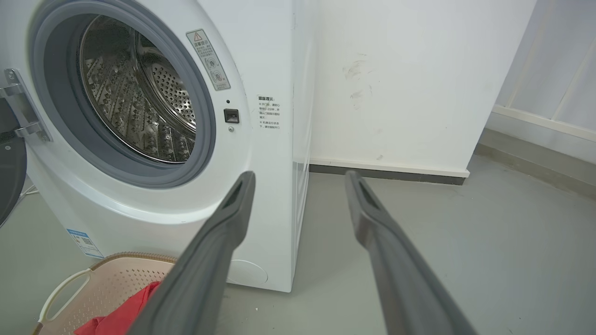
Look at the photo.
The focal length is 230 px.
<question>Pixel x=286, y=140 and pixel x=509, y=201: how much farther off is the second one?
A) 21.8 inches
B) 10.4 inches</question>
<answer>A</answer>
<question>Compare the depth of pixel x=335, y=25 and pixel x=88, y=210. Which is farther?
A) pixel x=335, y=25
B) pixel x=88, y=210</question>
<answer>A</answer>
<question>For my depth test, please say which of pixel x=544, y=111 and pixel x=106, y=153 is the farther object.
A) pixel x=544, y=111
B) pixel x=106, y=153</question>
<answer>A</answer>
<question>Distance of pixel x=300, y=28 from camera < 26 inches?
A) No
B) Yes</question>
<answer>B</answer>
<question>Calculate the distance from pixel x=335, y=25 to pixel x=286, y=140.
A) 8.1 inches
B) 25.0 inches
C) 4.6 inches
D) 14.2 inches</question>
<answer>B</answer>
